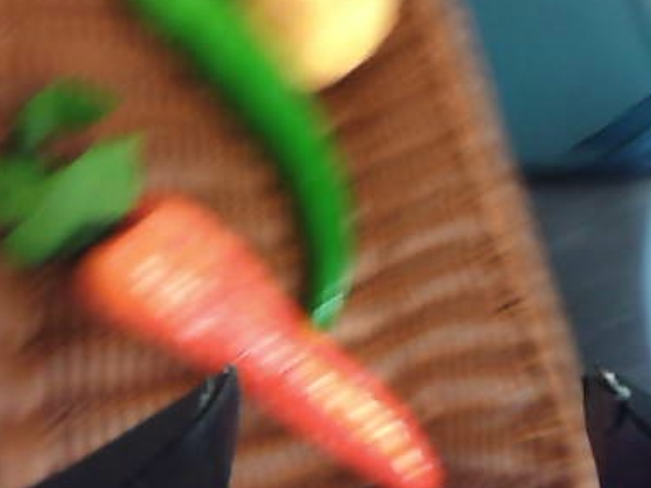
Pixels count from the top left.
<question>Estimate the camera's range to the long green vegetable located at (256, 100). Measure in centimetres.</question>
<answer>28.2 centimeters</answer>
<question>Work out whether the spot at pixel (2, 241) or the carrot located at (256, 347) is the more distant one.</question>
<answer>the carrot located at (256, 347)</answer>
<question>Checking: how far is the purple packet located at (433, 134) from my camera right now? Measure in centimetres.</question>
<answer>not in this picture</answer>
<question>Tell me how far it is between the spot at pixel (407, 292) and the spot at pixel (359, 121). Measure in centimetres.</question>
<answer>7.5 centimeters</answer>
